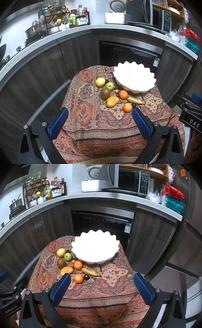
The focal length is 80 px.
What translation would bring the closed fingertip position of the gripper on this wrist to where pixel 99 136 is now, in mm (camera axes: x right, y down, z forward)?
(-1, 174, 140)

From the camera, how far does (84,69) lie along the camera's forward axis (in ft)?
1.997

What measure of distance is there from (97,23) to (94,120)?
0.938m

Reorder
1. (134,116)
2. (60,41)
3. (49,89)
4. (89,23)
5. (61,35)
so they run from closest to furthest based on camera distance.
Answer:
(134,116)
(61,35)
(60,41)
(49,89)
(89,23)

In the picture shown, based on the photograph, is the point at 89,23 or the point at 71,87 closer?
the point at 71,87

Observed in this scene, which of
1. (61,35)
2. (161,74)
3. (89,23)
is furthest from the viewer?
(89,23)

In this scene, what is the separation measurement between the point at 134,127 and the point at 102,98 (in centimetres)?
21.2

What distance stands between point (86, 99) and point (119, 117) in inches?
7.65

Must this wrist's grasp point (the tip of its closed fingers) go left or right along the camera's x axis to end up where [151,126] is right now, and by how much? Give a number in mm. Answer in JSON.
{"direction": "right", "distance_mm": 55}

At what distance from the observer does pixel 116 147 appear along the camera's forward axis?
23.1 cm

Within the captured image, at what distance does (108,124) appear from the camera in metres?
0.308

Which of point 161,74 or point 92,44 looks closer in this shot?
point 161,74

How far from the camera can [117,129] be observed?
28.8cm

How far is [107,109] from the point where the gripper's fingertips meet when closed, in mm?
248

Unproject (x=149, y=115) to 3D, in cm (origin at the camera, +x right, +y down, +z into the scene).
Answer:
(24.7, 15.1, 30.9)

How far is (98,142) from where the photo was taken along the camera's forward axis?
0.251 metres

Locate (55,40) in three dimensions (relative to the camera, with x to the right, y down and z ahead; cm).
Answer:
(-28.0, -28.5, 37.0)

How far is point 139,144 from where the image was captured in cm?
22.2

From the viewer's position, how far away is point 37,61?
0.322m

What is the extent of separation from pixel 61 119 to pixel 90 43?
2.406ft

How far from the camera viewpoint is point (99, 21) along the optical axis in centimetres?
68.7

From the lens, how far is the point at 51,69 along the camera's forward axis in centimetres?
43.4

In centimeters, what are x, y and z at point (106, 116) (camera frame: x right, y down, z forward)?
(3.1, 14.4, 33.6)

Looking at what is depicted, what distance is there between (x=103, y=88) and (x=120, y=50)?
1.461 feet

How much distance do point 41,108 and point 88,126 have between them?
408 millimetres

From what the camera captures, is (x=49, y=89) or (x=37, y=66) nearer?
(x=37, y=66)

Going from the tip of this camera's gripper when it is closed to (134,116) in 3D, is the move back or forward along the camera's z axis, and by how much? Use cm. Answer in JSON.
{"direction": "back", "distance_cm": 3.2}
